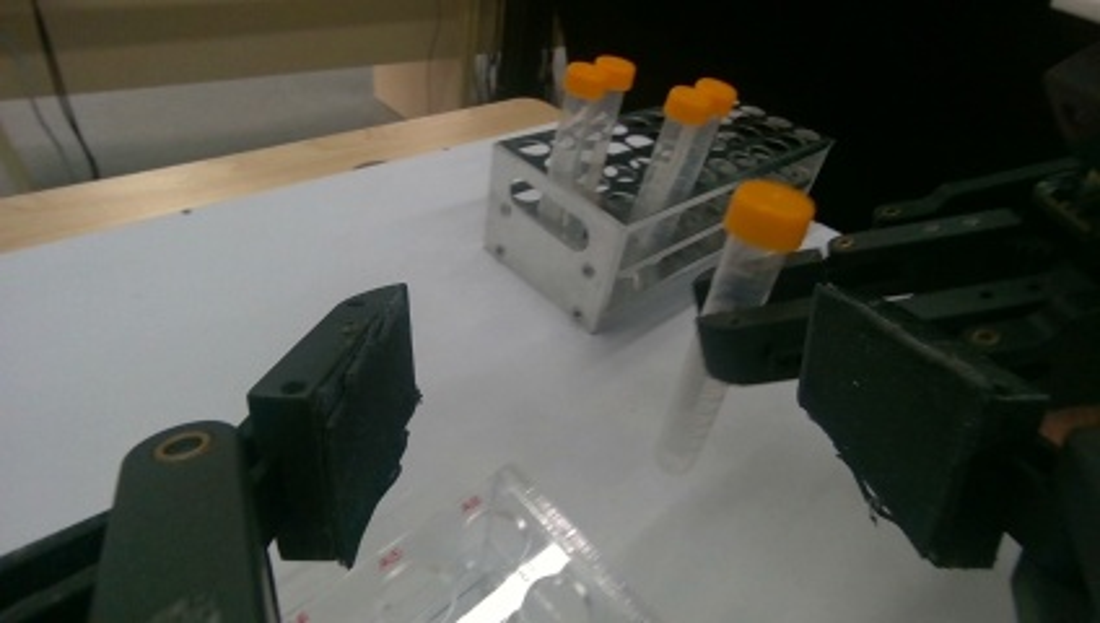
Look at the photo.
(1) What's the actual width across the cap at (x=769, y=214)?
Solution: About 1.9 centimeters.
